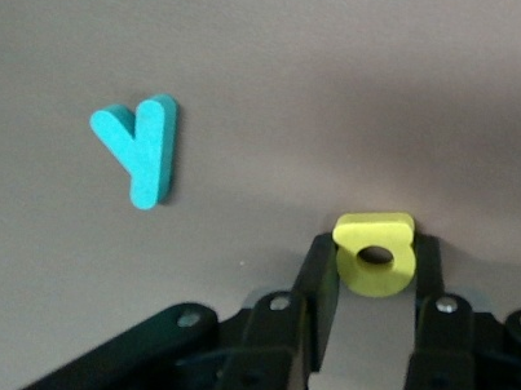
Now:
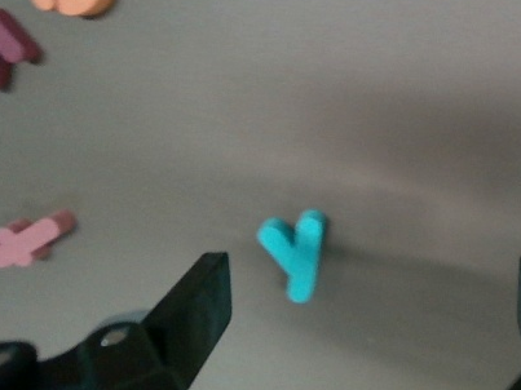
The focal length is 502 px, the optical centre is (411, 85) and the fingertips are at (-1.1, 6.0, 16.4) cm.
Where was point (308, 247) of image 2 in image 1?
[153, 139]
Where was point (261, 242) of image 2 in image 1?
[95, 130]
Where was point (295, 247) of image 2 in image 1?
[136, 139]
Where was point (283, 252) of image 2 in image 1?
[122, 145]
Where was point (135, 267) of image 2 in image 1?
out of view
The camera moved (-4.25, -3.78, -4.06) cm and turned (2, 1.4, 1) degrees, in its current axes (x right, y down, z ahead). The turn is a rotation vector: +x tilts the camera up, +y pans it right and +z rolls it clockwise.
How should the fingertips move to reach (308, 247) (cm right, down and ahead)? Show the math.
In image 1: (153, 139)
Lens distortion: small
With the camera's turn undone = (153, 139) rotated by (-2, -1.4, -1) degrees = (137, 162)
Disparity in x = 137 - 308 = -171 px
Pixels from centre = 137 - 411 = -274 px
Depth = (focal length * move right - pixels from centre * move ahead) / disparity = (502 * (-4.25) - (-274) * (-4.06)) / (-171) = (-2133.5 - 1112.44) / (-171) = -3245.94 / (-171) = 19.0 cm
Right of the camera = (x - centre x) * depth / focal length = (308 - 411) * 19.0 / 502 = -3.9 cm
Down from the camera = (y - centre y) * depth / focal length = (247 - 85) * 19.0 / 502 = 6.1 cm
From the fingertips = (right, down, depth) - fingertips = (-3.9, 6.1, 19.0) - (-1.1, 6.0, 16.4) = (-2.8, 0.1, 2.6) cm
Would the fingertips close on that exact spot? no
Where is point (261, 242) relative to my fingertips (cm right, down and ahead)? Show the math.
In image 1: (95, 130)
Lens distortion: small
With the camera's turn undone = (95, 130) rotated by (-2, -1.4, -1) degrees = (77, 154)
Disparity in x = 77 - 261 = -184 px
Pixels from centre = 77 - 411 = -334 px
Depth = (focal length * move right - pixels from centre * move ahead) / disparity = (502 * (-4.25) - (-334) * (-4.06)) / (-184) = (-2133.5 - 1356.04) / (-184) = -3489.54 / (-184) = 19.0 cm
Right of the camera = (x - centre x) * depth / focal length = (261 - 411) * 19.0 / 502 = -5.7 cm
Down from the camera = (y - centre y) * depth / focal length = (242 - 85) * 19.0 / 502 = 5.9 cm
From the fingertips = (right, down, depth) - fingertips = (-5.7, 5.9, 19.0) - (-1.1, 6.0, 16.4) = (-4.6, -0.1, 2.6) cm
Would the fingertips close on that exact spot? no
